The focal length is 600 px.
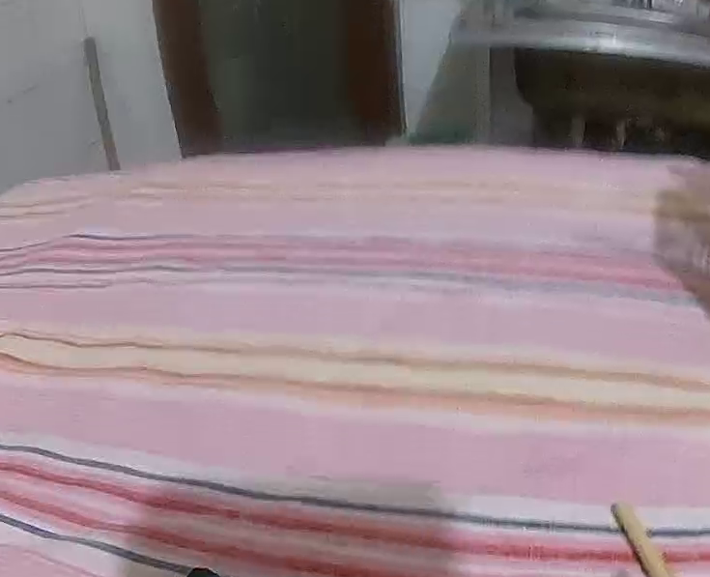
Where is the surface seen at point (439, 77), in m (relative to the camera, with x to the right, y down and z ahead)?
(0.189, -0.536, 1.436)

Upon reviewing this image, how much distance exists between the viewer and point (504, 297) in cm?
23.5

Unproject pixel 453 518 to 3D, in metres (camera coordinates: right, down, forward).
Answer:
(0.026, 0.063, 0.154)

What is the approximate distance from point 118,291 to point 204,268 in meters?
0.045

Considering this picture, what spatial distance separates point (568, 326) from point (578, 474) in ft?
0.232

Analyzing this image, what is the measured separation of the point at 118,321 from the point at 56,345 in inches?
1.28

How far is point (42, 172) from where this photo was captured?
1410 millimetres

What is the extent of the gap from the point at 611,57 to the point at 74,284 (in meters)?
0.859

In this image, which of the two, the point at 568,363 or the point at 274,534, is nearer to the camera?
the point at 274,534

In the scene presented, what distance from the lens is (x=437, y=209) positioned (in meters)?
0.303

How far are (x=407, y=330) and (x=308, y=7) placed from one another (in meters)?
1.418

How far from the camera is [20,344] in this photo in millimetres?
258

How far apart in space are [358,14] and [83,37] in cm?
80.3

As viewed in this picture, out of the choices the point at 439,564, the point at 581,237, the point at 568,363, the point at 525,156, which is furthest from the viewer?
the point at 525,156

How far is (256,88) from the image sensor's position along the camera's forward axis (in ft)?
5.179

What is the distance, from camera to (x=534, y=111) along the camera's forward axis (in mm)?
1018

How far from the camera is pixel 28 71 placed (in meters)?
1.311

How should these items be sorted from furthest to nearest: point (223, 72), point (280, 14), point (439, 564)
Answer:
point (223, 72)
point (280, 14)
point (439, 564)

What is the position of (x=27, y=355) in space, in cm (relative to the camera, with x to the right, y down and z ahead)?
(-15.5, 2.3, 24.9)

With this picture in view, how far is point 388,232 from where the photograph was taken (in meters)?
0.289

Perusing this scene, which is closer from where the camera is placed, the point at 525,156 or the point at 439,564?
the point at 439,564

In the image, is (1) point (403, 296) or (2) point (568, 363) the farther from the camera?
(1) point (403, 296)

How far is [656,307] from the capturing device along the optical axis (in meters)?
0.219
